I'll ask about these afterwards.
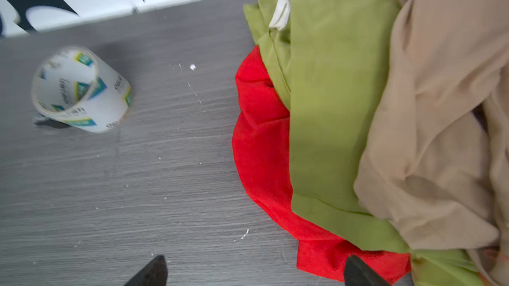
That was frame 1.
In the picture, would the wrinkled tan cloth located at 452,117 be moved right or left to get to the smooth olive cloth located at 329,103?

left

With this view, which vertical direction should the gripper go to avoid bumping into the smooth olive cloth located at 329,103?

down

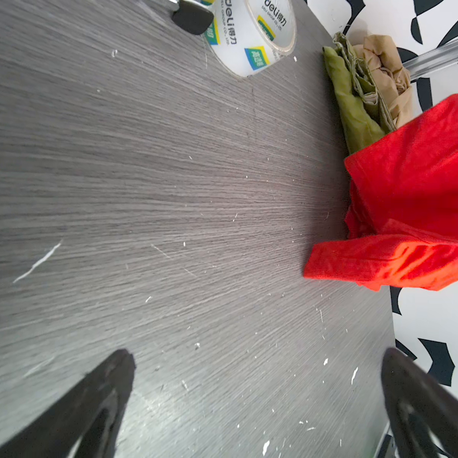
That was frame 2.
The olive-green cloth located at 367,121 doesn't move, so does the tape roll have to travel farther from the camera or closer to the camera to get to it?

farther

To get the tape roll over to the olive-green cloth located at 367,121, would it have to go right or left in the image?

right

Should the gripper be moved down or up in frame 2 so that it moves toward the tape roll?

up

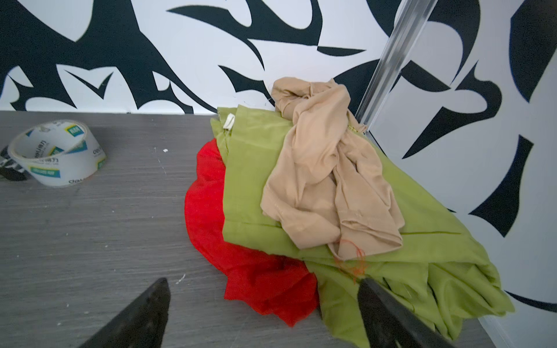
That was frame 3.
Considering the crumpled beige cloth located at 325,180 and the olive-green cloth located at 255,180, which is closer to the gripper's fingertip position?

the olive-green cloth

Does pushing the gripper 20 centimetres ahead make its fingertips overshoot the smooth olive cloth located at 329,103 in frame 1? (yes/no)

yes

